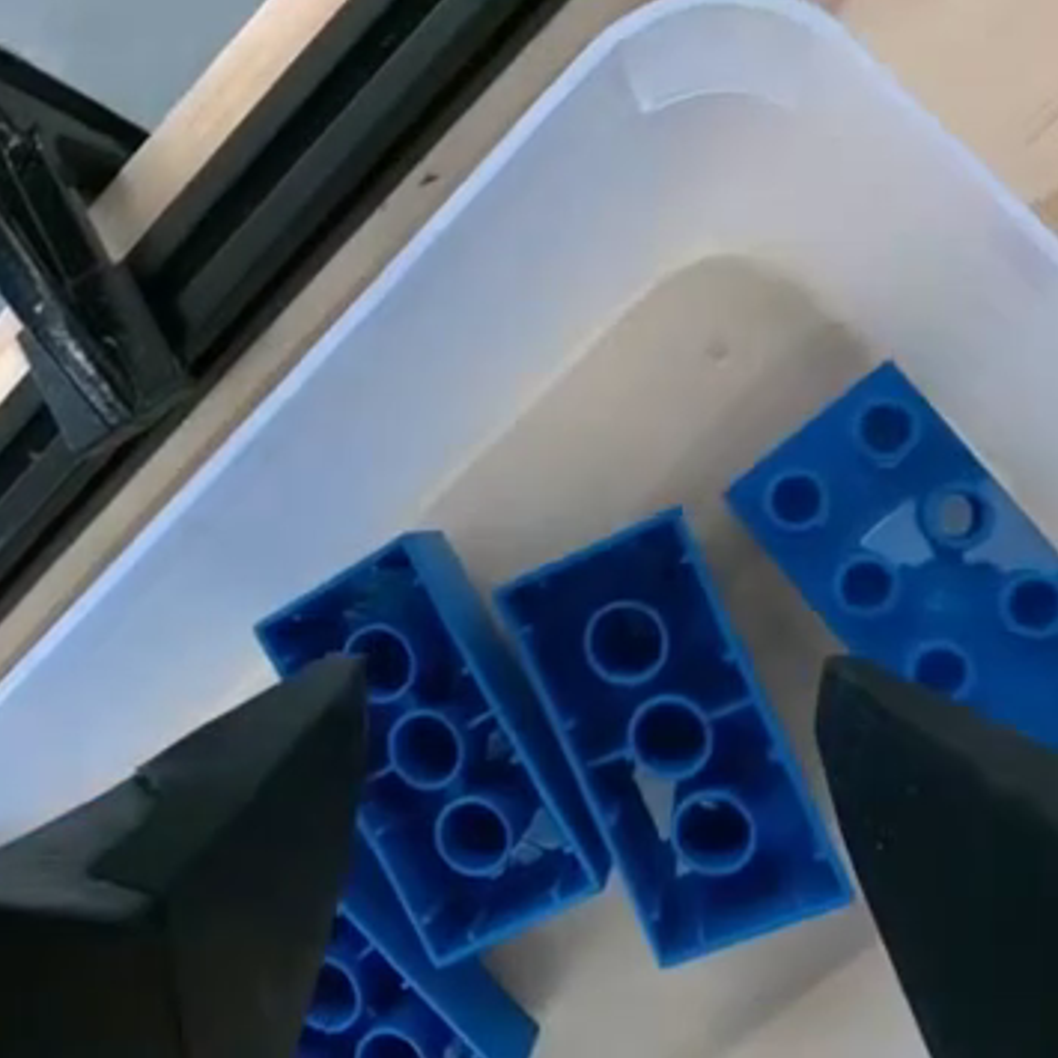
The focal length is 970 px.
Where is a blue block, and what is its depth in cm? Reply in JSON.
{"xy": [630, 651], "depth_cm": 15.4}
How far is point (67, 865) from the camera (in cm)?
6.1
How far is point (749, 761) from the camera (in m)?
0.15
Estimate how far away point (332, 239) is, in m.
0.17
